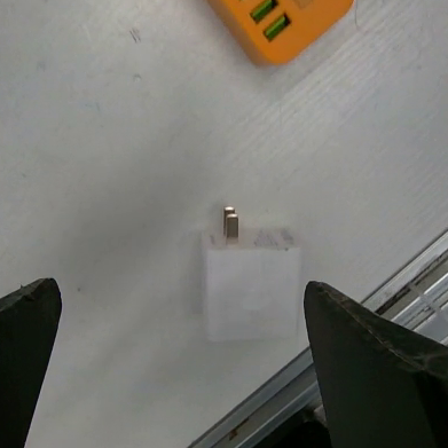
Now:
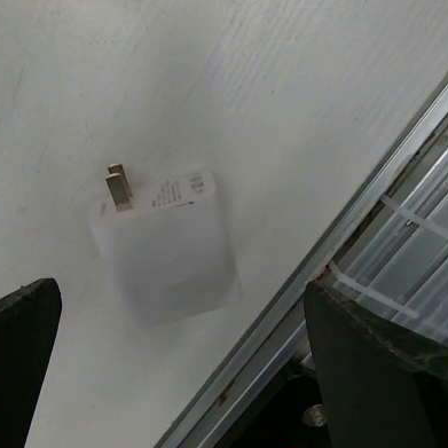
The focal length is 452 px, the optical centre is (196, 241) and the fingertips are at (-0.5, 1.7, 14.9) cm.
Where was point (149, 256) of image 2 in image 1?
[241, 283]
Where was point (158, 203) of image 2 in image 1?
[259, 244]
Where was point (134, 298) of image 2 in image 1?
[217, 315]
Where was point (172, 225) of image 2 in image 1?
[264, 263]
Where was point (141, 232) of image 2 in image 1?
[242, 262]
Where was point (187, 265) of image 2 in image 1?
[266, 297]
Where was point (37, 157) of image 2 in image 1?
[170, 189]
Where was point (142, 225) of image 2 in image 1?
[242, 258]
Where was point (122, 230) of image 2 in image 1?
[226, 258]
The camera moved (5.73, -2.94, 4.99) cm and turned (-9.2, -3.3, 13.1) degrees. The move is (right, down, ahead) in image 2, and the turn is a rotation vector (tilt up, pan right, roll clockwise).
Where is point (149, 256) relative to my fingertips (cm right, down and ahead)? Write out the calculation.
Same point in image 1: (241, 283)
Lens distortion: small
Without the rotation = (241, 283) rotated by (9.2, 3.3, -13.1) degrees = (267, 197)
Parallax in x = 267 − 149 = 118 px
Pixels from centre = 267 − 196 = 71 px
Depth = (focal length × move right − pixels from centre × move ahead) / parallax = (452 × 5.73 − 71 × 4.99) / 118 = (2589.96 − 354.29) / 118 = 2235.67 / 118 = 18.9 cm
Right of the camera = (x − centre x) × depth / focal length = (149 − 196) × 18.9 / 452 = -2.0 cm
Down from the camera = (y − centre y) × depth / focal length = (256 − 241) × 18.9 / 452 = 0.6 cm
From the fingertips = (right, down, depth) − fingertips = (-2.0, 0.6, 18.9) − (-0.5, 1.7, 14.9) = (-1.5, -1.1, 4.0) cm
Between the fingers? no
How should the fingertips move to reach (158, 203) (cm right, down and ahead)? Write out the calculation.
Same point in image 1: (259, 244)
Lens distortion: small
Without the rotation = (259, 244) rotated by (9.2, 3.3, -13.1) degrees = (277, 153)
Parallax in x = 277 − 158 = 119 px
Pixels from centre = 277 − 196 = 81 px
Depth = (focal length × move right − pixels from centre × move ahead) / parallax = (452 × 5.73 − 81 × 4.99) / 119 = (2589.96 − 404.19) / 119 = 2185.77 / 119 = 18.4 cm
Right of the camera = (x − centre x) × depth / focal length = (158 − 196) × 18.4 / 452 = -1.5 cm
Down from the camera = (y − centre y) × depth / focal length = (203 − 241) × 18.4 / 452 = -1.5 cm
From the fingertips = (right, down, depth) − fingertips = (-1.5, -1.5, 18.4) − (-0.5, 1.7, 14.9) = (-1.0, -3.2, 3.5) cm
Between the fingers? no
